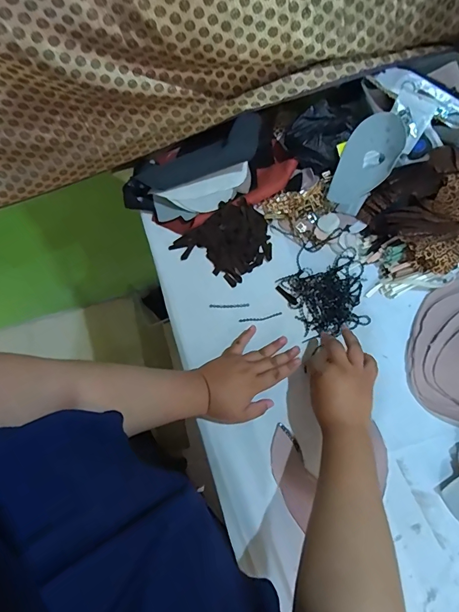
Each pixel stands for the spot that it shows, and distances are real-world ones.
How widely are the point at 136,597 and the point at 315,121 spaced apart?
0.69m

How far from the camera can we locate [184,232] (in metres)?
0.68

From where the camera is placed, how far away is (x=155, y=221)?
0.69 m

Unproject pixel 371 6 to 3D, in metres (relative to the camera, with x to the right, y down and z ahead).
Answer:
(0.225, -0.476, 0.603)

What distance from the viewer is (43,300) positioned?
4.194 feet

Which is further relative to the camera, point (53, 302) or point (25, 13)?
point (53, 302)

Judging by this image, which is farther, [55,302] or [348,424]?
[55,302]

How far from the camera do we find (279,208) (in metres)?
0.68

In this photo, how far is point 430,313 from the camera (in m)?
0.61

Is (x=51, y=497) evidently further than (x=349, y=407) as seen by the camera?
No

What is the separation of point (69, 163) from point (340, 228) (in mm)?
536

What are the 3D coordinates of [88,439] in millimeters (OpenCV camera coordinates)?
(-113, 107, 304)

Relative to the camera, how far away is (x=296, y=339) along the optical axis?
615 mm

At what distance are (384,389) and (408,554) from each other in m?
0.22

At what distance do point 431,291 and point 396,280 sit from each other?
0.203ft

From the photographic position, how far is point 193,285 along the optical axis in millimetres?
654

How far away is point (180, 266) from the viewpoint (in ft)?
2.18

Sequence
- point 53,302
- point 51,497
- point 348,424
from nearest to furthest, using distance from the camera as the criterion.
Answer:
point 51,497
point 348,424
point 53,302

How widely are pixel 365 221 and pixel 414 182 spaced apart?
96mm

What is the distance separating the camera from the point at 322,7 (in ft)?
1.92

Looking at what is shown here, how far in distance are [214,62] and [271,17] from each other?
0.351 ft

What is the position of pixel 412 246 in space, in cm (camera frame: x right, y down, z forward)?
(28.7, -9.3, 59.4)

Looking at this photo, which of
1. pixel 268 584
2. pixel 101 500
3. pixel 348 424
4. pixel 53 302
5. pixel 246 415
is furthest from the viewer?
pixel 53 302
